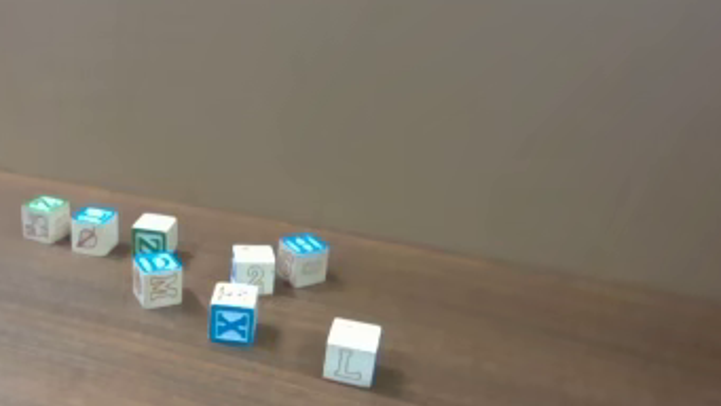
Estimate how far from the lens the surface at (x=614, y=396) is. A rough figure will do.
46 cm
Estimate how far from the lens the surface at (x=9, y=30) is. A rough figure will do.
64 cm
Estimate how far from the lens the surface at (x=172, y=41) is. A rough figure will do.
62 cm
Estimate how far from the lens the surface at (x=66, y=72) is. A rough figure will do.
64 cm
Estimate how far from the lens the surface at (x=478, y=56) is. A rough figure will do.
58 cm
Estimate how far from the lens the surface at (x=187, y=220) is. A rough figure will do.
63 cm
